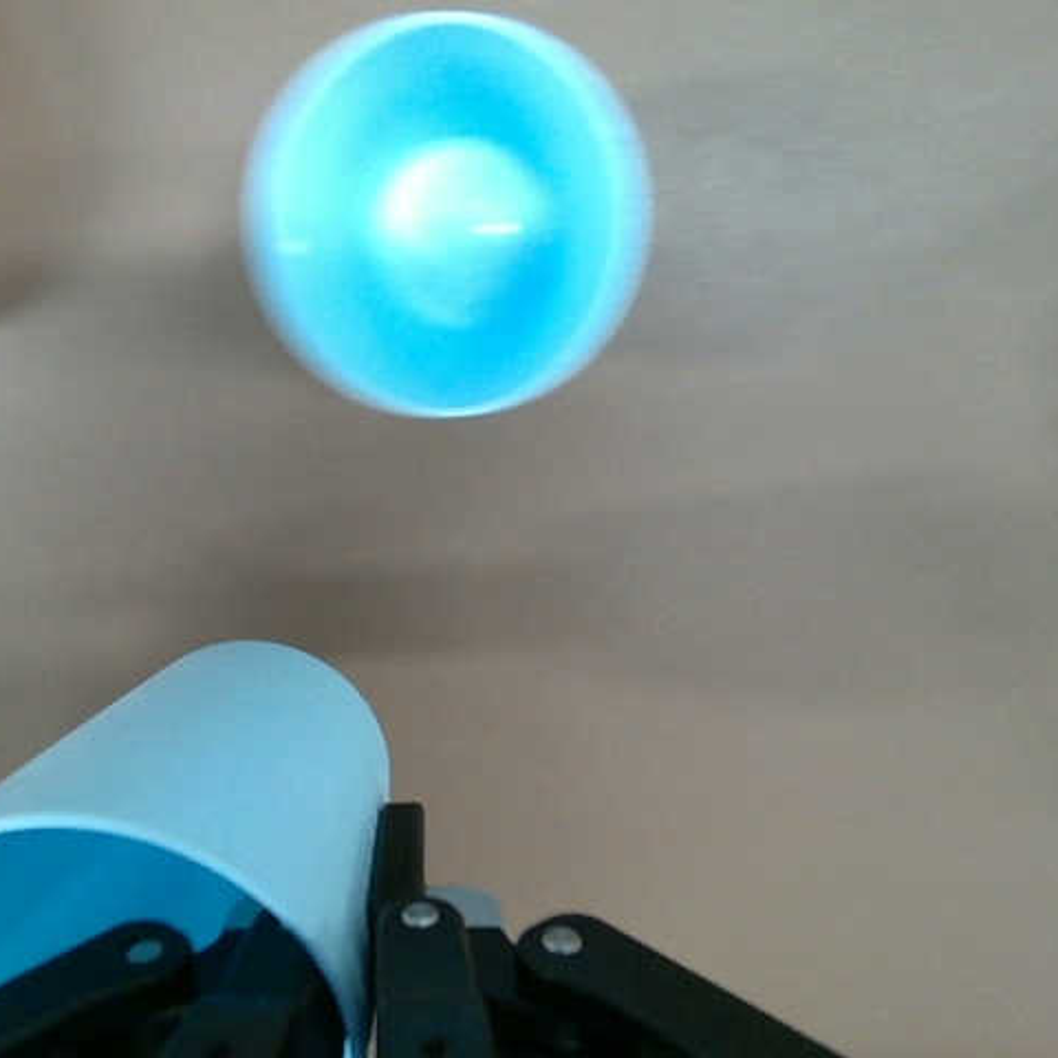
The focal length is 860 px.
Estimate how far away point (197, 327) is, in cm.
26.9
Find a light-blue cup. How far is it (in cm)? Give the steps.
Pixel: (446, 181)
Edges: (245, 213), (651, 213)
Size in the image = 651 - 245 = 406 px
Actual size ≈ 12.1 cm
Distance from the camera = focal length · actual size / size in the image = 860 · 12.1 / 406 = 25.6 cm
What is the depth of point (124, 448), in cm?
28.3
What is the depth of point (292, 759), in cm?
13.7
